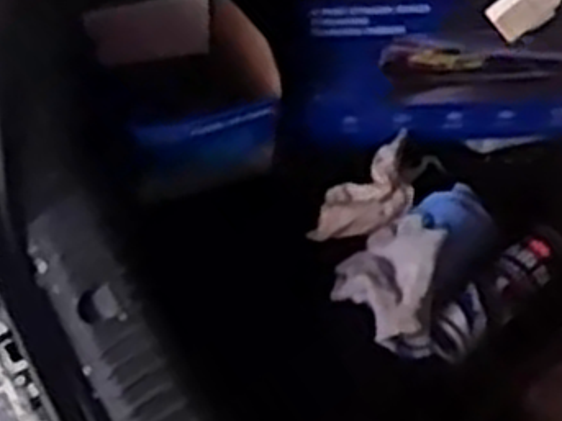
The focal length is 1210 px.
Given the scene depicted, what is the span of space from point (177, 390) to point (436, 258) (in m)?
0.289

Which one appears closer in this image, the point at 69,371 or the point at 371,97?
the point at 69,371

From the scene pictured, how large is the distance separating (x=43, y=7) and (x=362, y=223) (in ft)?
1.233

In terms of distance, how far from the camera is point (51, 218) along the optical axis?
1.050 m

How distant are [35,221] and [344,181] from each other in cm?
33.6

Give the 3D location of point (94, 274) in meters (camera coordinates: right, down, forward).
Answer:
(-0.157, 0.054, 1.027)

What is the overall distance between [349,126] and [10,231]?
0.373 metres

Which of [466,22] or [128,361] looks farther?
[466,22]

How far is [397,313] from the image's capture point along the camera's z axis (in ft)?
3.581

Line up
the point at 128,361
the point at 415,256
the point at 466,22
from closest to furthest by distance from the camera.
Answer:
the point at 128,361
the point at 415,256
the point at 466,22

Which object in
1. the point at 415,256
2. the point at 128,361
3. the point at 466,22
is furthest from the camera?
the point at 466,22

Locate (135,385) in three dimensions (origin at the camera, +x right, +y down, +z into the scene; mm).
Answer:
(-116, 139, 974)

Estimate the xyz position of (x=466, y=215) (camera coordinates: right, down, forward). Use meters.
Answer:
(0.178, 0.005, 1.161)

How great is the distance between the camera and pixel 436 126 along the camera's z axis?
48.33 inches

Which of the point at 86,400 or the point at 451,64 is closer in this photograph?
the point at 86,400

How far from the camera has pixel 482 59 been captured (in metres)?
1.228

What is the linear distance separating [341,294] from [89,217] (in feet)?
0.786

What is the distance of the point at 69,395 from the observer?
0.993 meters

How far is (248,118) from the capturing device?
115.6 cm

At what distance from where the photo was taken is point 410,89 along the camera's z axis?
1.221 m

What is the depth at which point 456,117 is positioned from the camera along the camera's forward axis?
1.230 m

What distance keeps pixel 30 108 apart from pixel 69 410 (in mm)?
255

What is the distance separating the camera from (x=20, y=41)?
1.022 m
